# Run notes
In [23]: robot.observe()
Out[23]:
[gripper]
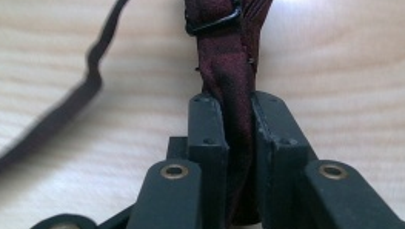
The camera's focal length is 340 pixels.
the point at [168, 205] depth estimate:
62mm
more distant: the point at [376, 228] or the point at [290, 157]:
the point at [290, 157]
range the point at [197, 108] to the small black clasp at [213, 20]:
26mm
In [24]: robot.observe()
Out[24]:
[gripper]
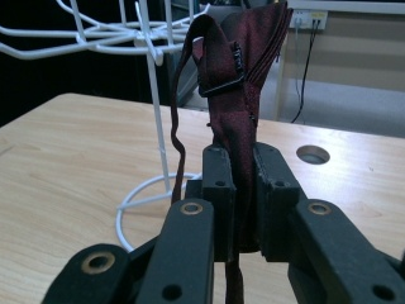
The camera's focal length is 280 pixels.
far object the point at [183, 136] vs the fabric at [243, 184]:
the point at [183, 136]
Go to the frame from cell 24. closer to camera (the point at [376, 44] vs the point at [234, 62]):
the point at [234, 62]
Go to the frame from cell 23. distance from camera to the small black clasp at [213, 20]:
96mm
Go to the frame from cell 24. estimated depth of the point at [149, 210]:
337mm
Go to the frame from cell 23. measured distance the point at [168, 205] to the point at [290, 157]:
30mm
